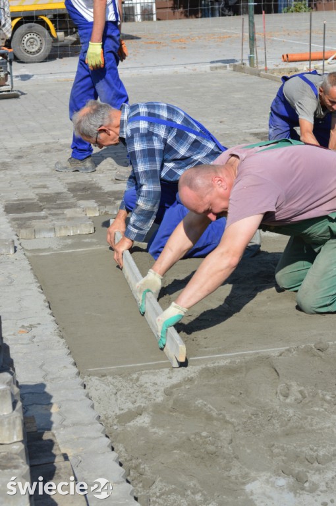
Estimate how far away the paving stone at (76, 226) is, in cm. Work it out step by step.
Endpoints: (54, 229), (94, 225)
Physical size ≈ 33.6 cm
Apparent size = sqrt((94 - 54)^2 + (229 - 225)^2) = 40 px
Focal length ≈ 720 px
Depth = focal length * physical size / apparent size = 720 * 33.6 / 40 = 604.8 cm
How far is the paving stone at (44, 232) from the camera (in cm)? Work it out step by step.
Endpoints: (34, 231), (55, 230)
Physical size ≈ 17.3 cm
Apparent size = sqrt((55 - 34)^2 + (231 - 230)^2) = 21 px
Depth = focal length * physical size / apparent size = 720 * 17.3 / 21 = 593.1 cm
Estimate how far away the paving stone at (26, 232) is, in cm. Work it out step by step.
Endpoints: (16, 232), (35, 232)
Physical size ≈ 15.9 cm
Apparent size = 35 - 16 = 19 px
Depth = focal length * physical size / apparent size = 720 * 15.9 / 19 = 602.5 cm
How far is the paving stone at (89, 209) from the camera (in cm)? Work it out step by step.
Endpoints: (78, 206), (99, 207)
Physical size ≈ 19.2 cm
Apparent size = sqrt((99 - 78)^2 + (207 - 206)^2) = 21 px
Depth = focal length * physical size / apparent size = 720 * 19.2 / 21 = 658.3 cm
